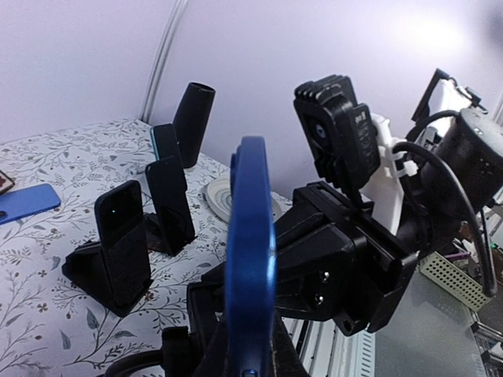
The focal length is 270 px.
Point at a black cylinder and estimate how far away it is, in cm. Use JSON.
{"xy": [194, 107], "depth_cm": 61.4}
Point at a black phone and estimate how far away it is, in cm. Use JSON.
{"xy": [165, 173], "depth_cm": 39.2}
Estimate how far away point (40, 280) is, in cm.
26.2
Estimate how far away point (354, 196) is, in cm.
14.2
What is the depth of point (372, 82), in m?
0.63
